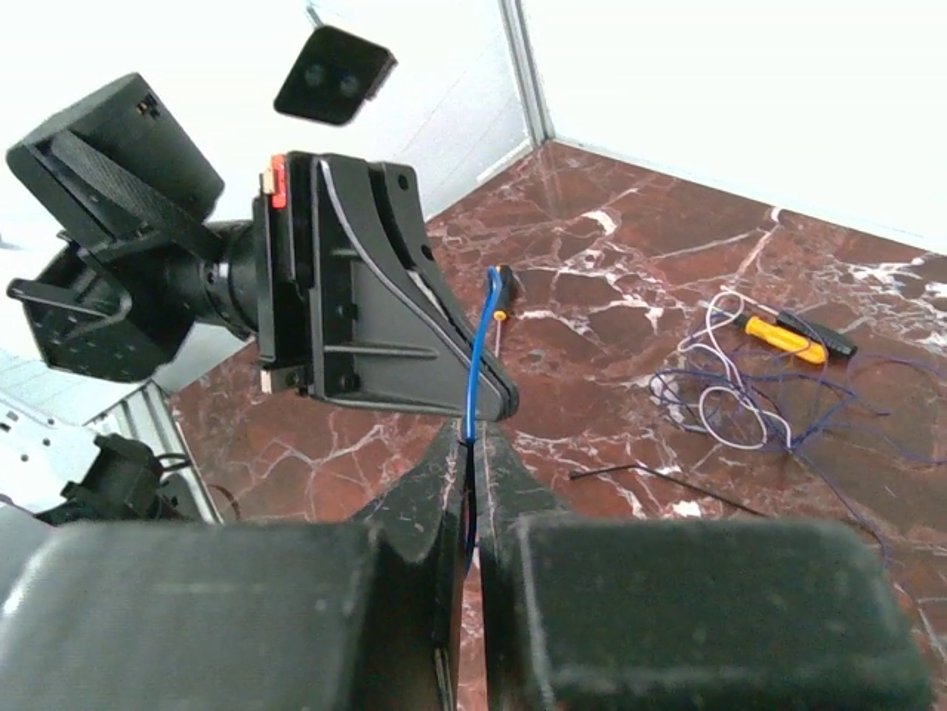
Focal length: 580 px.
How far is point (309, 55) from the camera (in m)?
0.22
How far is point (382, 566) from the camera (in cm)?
3.9
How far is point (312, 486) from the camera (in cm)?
58.9
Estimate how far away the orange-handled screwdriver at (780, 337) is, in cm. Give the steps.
Physical span ≈ 9.1 cm
Edge pixels: (737, 317), (826, 358)
Span in pixels = √((826 − 737)² + (358 − 317)²) = 98 px
Depth = focal length × physical span ÷ span in pixels = 580 × 9.1 ÷ 98 = 53.9 cm
